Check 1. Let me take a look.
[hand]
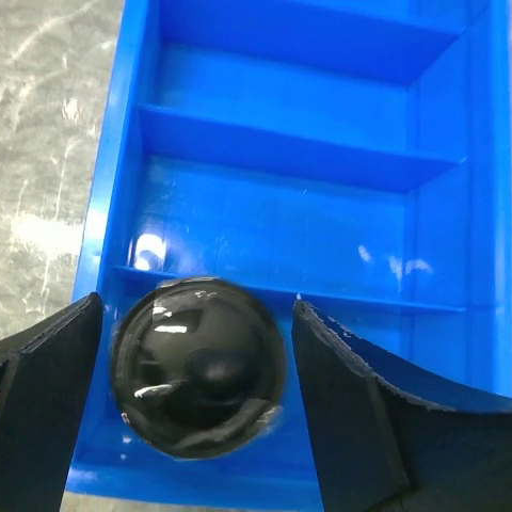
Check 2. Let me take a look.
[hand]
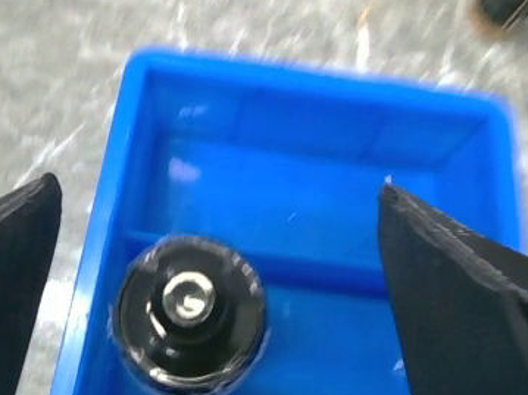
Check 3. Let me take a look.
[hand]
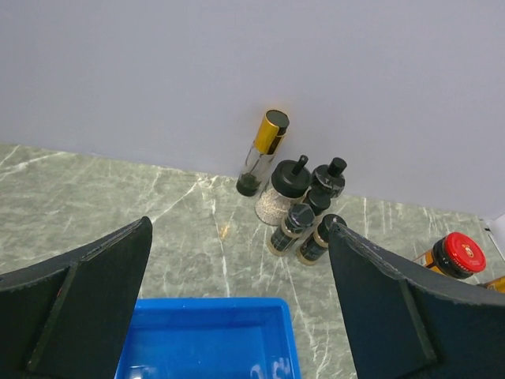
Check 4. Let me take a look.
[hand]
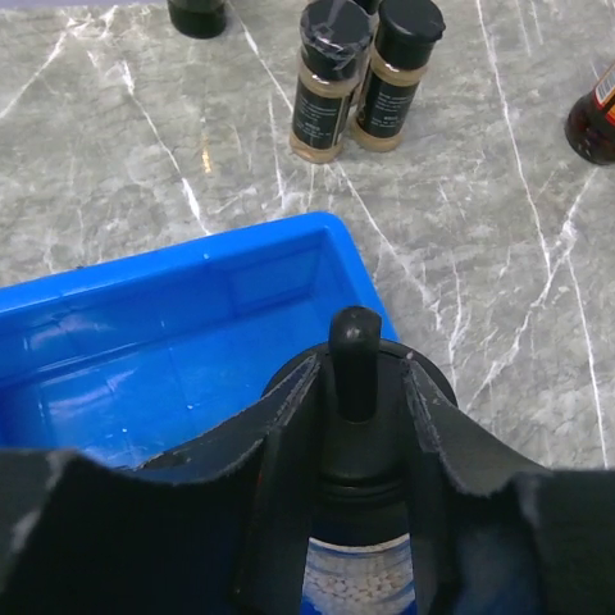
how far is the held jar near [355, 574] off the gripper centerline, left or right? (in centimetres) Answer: 0.2 to the left
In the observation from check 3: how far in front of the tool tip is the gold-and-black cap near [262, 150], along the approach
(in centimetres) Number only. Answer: 28.5
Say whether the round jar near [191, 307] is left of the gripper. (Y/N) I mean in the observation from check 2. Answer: Y.
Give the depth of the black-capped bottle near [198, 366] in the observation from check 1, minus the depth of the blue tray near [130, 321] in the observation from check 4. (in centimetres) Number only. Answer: -11.5
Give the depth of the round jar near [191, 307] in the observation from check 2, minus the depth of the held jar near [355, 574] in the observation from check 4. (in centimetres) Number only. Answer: 5.0
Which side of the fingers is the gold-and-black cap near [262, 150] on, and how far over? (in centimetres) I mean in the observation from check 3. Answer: 2.0 to the right
